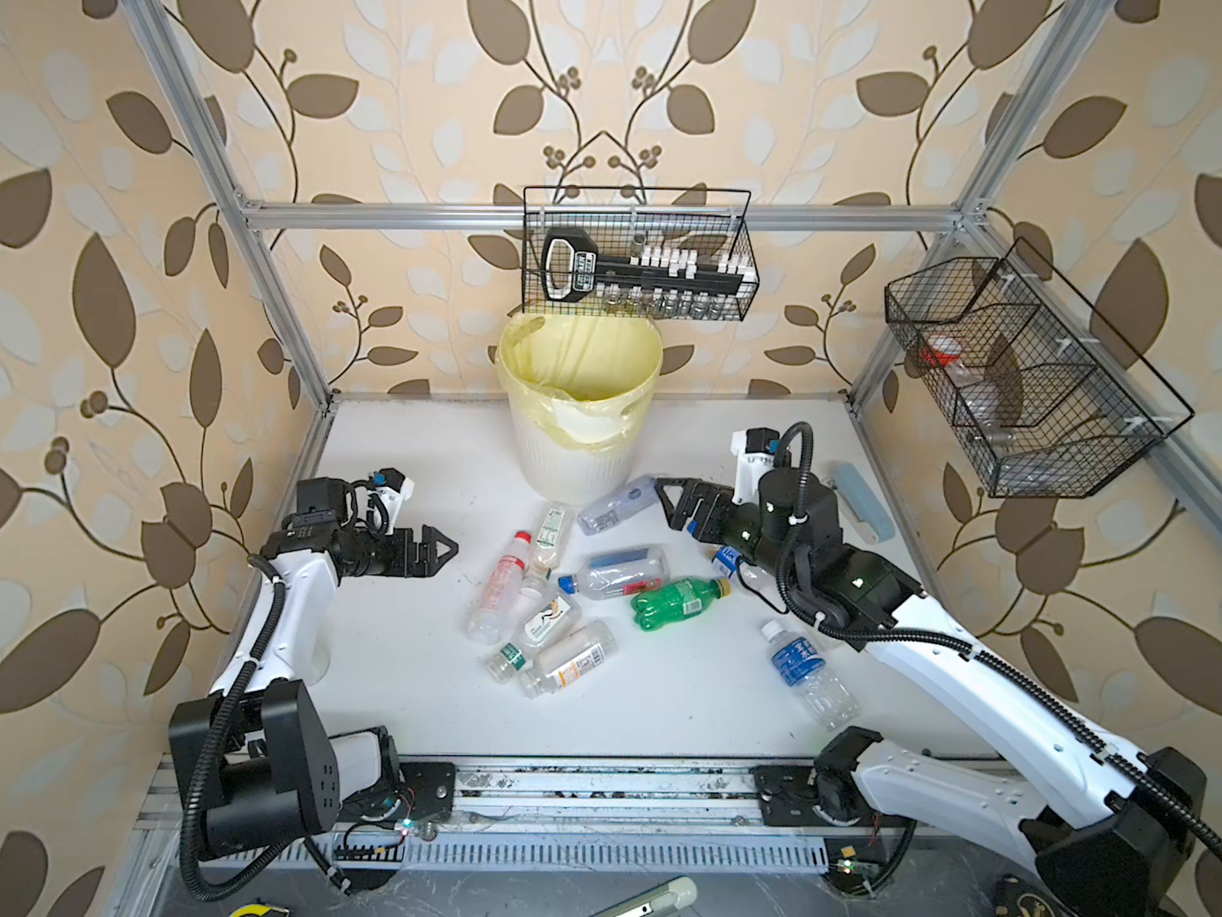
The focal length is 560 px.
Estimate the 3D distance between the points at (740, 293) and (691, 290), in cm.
7.4
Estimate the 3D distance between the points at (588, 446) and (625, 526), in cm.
21.0
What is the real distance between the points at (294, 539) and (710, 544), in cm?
46.8
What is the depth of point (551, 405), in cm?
82.4
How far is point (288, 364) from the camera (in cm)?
114.6
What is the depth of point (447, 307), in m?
1.08
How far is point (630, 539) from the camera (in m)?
0.99
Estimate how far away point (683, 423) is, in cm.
120.5
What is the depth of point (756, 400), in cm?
123.3
